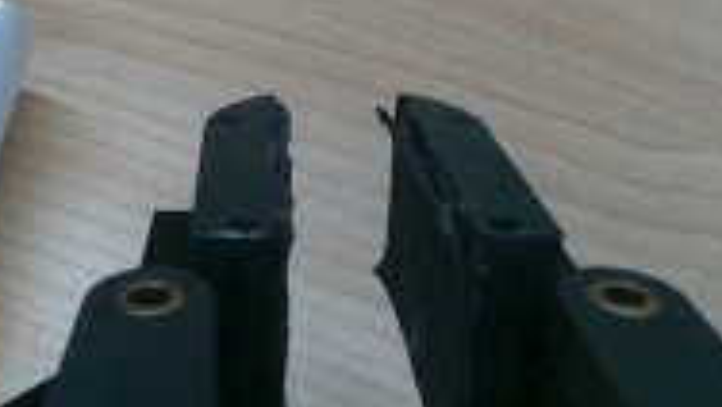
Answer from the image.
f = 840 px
Quick one: depth of the spot at (355, 59), in cm? A rough figure will do. Spell it out. Nineteen centimetres.
Camera-to-spot at (316, 282) range, in cm? A rough figure will do. Spell it out. Sixteen centimetres.
What depth does the camera see the spot at (539, 155) at, in cm? A rough figure will do. Spell it out. Eighteen centimetres.
Distance from camera: which is greater, the spot at (370, 347) or the spot at (512, 67)? The spot at (512, 67).
Can you tell how far the spot at (585, 382) is from the camera, in cm? A rough figure will do. Spell it out. Seven centimetres.
What's the distance from my viewpoint to the spot at (474, 209), in cm? A rough figure will do. Spell it out. Eight centimetres.
